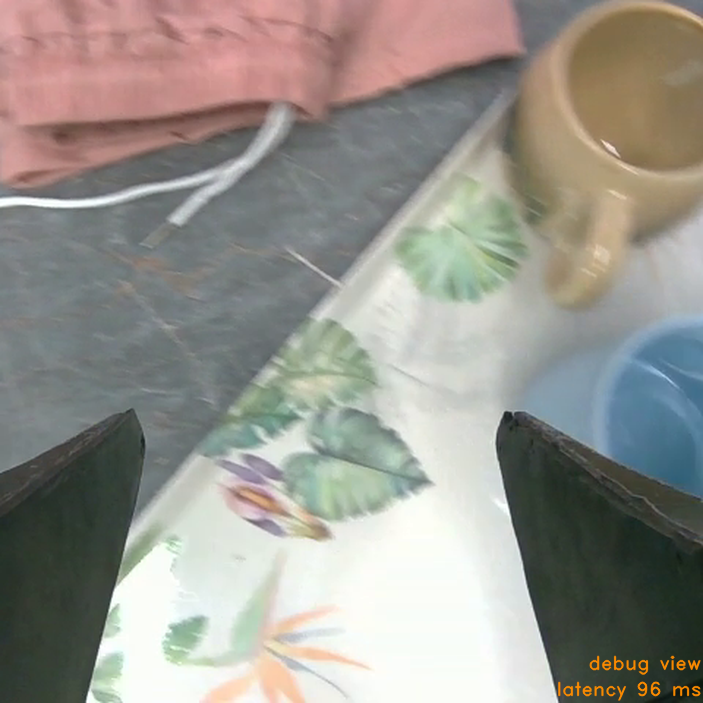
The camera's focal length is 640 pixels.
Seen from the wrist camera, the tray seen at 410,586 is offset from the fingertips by 4.2 centimeters to the right.
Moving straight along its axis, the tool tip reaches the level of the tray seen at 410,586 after 2.2 centimeters.
